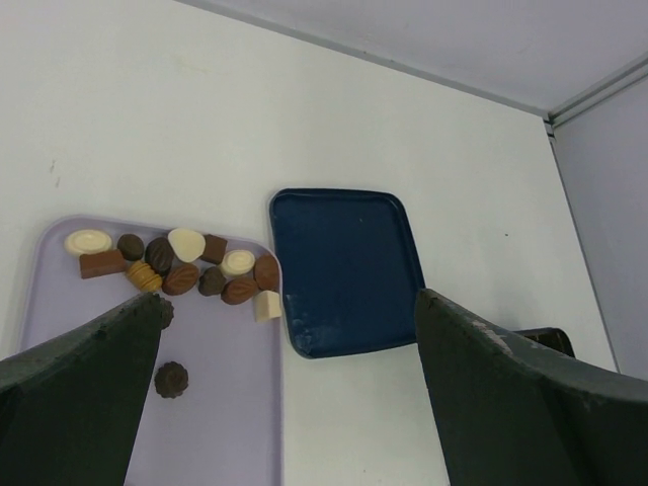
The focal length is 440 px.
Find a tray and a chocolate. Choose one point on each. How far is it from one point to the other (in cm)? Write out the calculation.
Tray: at (343, 238), depth ≈ 50.6 cm
Chocolate: at (101, 263), depth ≈ 36.7 cm
Difference in the image plane ≈ 22.1 cm
Depth difference = 50.6 - 36.7 = 13.9 cm
Straight-line distance = √(difference in the image plane² + depth difference²) = √(22.1² + 13.9²) = 26.1 cm
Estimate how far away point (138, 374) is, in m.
0.124
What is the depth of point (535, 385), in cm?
7.5
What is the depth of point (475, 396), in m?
0.098
